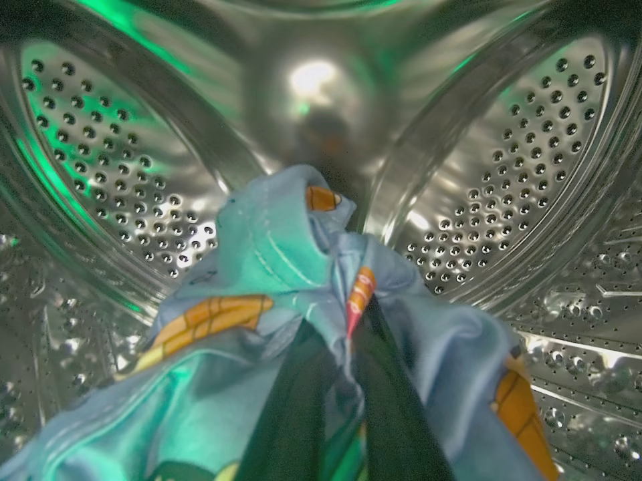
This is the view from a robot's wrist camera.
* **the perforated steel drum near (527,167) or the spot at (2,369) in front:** the spot at (2,369)
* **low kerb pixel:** not in frame
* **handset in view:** no
